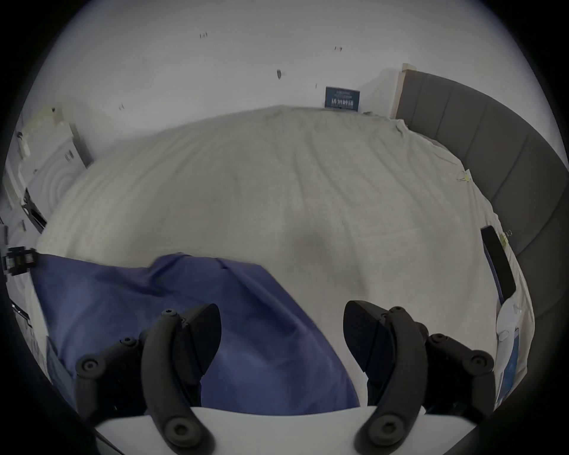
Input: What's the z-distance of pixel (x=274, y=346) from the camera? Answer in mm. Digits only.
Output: 128
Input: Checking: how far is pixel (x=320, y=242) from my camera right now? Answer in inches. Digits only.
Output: 7.7
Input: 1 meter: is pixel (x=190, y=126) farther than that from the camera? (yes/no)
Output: no
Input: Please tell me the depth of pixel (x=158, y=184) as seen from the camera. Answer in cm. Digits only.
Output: 28.5
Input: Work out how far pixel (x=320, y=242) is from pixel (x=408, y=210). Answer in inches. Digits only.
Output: 6.4
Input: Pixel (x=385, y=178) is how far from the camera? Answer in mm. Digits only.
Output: 268
